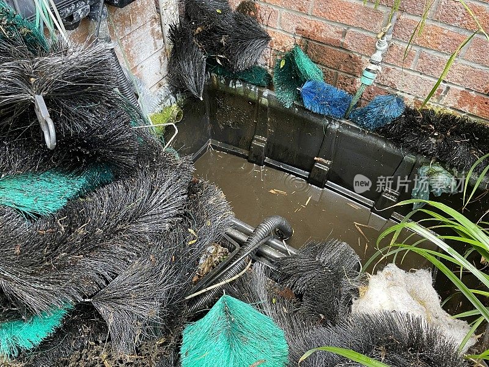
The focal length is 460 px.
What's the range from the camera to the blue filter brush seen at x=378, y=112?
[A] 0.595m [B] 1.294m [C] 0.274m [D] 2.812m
[B] 1.294m
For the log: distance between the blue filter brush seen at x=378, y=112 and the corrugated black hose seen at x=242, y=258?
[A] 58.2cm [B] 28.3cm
[A] 58.2cm
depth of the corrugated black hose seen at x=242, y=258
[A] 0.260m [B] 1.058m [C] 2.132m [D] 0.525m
[B] 1.058m
